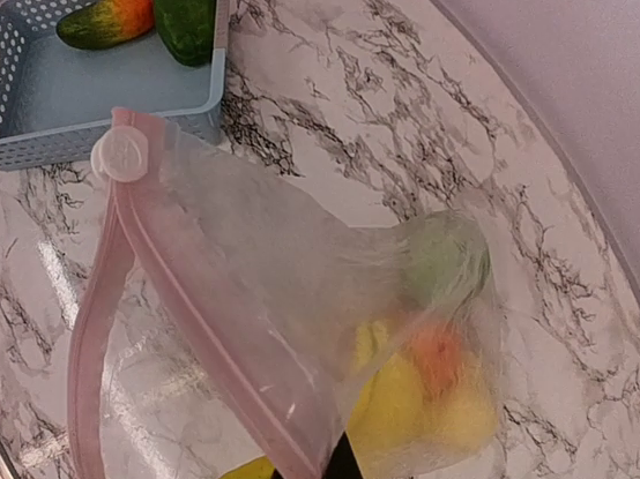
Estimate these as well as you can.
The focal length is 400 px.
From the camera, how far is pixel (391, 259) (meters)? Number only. 0.372
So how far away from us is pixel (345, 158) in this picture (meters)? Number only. 0.383
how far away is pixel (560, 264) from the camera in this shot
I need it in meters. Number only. 0.380
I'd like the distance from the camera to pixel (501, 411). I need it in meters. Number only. 0.343
